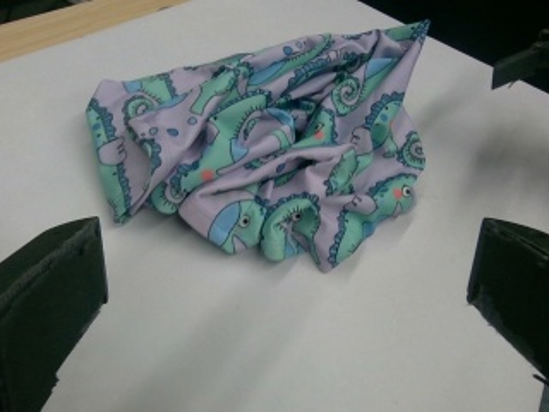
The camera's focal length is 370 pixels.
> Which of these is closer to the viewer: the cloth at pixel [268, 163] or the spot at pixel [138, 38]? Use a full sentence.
The cloth at pixel [268, 163] and the spot at pixel [138, 38] differ in depth, and the closer of them is the cloth at pixel [268, 163].
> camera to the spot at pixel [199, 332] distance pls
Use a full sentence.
The spot at pixel [199, 332] lies at roughly 22.9 cm from the camera.
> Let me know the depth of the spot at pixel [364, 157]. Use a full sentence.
From where the picture was taken, the spot at pixel [364, 157] is about 29.0 cm away.
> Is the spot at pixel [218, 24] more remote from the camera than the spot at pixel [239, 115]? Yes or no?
yes
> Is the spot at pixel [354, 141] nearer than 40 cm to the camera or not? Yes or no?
yes
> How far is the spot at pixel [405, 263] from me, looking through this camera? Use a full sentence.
The distance between the lens and the spot at pixel [405, 263] is 29.6 cm.
